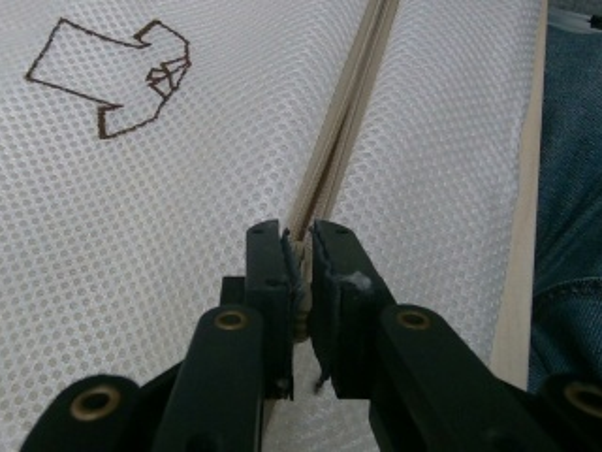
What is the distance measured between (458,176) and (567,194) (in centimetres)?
11.9

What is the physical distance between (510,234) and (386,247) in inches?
2.07

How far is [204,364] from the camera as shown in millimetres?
60

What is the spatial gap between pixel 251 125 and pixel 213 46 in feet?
0.159

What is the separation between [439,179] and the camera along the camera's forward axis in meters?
0.157

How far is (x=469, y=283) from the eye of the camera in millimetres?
148

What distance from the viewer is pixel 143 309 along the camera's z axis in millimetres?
134

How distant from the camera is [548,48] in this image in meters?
0.246

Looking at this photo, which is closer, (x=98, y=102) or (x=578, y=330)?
(x=98, y=102)

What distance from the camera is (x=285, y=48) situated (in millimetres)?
179

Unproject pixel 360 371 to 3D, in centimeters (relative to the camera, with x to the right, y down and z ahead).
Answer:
(1.1, 2.8, 8.0)

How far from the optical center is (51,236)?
0.452 ft

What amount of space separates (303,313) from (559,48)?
0.242m

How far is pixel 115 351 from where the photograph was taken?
122 millimetres

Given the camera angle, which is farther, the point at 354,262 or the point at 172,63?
the point at 172,63

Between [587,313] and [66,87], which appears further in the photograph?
[587,313]

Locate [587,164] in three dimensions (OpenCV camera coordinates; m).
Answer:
(0.155, -0.033, 0.235)
